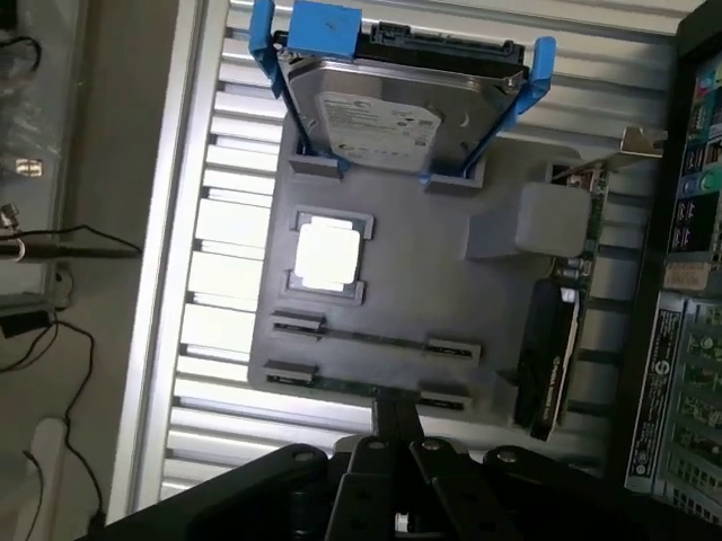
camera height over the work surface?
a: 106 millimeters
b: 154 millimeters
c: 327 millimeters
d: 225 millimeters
c: 327 millimeters
